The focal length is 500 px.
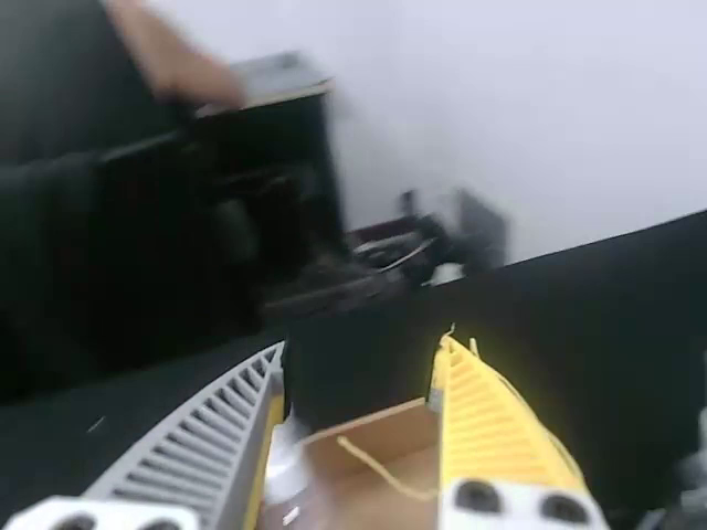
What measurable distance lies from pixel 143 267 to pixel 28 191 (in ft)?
0.55

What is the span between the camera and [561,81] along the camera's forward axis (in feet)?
2.85

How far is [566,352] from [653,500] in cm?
14.7

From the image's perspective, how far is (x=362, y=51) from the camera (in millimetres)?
1529

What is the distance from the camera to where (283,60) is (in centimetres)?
155.6

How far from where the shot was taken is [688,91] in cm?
65.6

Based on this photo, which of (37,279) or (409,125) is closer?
(37,279)

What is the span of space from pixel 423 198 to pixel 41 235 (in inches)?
47.43

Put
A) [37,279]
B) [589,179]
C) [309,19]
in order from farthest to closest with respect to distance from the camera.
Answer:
[309,19], [589,179], [37,279]

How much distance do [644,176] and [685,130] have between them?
0.333ft

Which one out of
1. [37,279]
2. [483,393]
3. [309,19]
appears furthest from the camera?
[309,19]

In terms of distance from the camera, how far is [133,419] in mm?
466

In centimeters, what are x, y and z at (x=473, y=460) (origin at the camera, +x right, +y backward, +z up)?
(2.3, -8.7, -3.5)

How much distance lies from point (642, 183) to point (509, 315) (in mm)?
427

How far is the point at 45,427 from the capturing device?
0.47 meters

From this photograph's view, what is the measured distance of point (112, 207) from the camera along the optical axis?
63.3cm

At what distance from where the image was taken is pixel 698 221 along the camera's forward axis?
61.1 centimetres

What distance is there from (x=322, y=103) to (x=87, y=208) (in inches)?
38.58

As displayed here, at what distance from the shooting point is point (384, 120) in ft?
5.37

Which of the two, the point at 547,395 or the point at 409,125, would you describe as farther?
the point at 409,125

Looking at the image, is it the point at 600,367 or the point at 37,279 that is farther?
the point at 37,279

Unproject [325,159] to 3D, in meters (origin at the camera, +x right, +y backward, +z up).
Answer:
(-0.049, -1.583, 0.315)

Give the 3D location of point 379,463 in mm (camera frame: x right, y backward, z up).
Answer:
(30, -396, -160)
